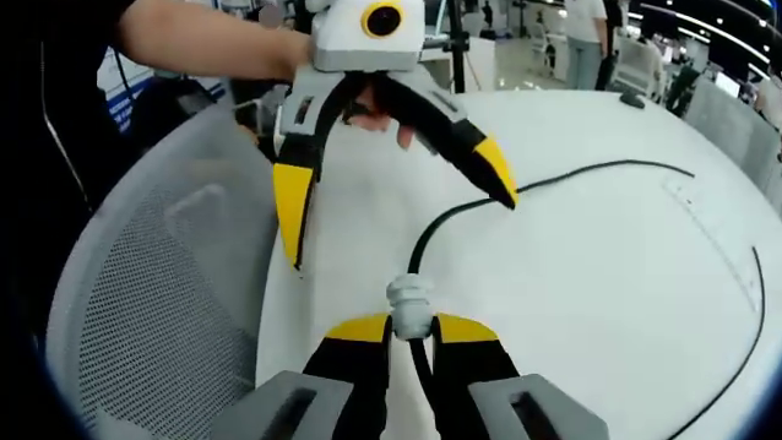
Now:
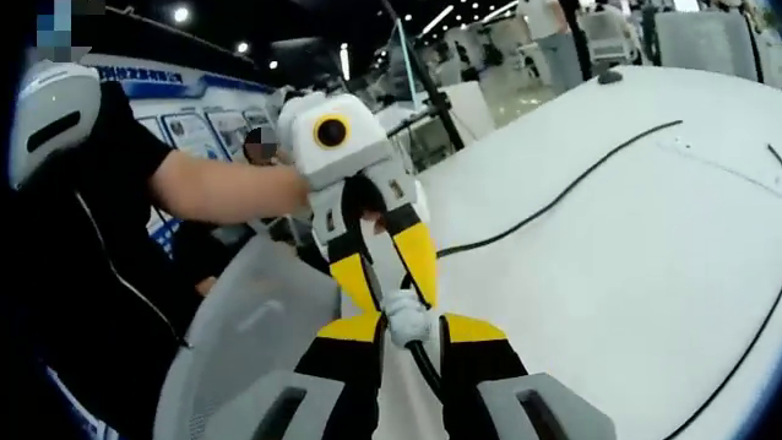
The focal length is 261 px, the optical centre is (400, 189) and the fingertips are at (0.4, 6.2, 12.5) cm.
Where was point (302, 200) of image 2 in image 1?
[284, 71]
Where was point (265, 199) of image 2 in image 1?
[239, 57]
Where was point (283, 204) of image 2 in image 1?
[260, 69]
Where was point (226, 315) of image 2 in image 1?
[152, 189]
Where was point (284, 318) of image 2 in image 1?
[225, 207]
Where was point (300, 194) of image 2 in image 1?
[285, 65]
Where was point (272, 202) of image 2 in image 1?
[247, 64]
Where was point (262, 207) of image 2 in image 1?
[233, 65]
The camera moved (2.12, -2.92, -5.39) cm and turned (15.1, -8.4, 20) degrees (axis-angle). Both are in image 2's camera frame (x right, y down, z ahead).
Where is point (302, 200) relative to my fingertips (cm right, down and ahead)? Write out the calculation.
In image 1: (284, 71)
Lens distortion: too large to triangulate
Depth ≈ 32.3 cm
Right of the camera ≈ -12.8 cm
Down from the camera ≈ 1.4 cm
Offset = (right, down, depth) − fingertips = (-12.8, 1.4, 32.3) − (0.4, 6.2, 12.5) = (-13.2, -4.8, 19.8) cm
Between the fingers? no
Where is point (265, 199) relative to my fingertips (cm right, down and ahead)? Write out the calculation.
In image 1: (239, 57)
Lens distortion: too large to triangulate
Depth ≈ 31.1 cm
Right of the camera ≈ -17.8 cm
Down from the camera ≈ 1.2 cm
Offset = (right, down, depth) − fingertips = (-17.8, 1.2, 31.1) − (0.4, 6.2, 12.5) = (-18.2, -5.0, 18.6) cm
Between the fingers? no
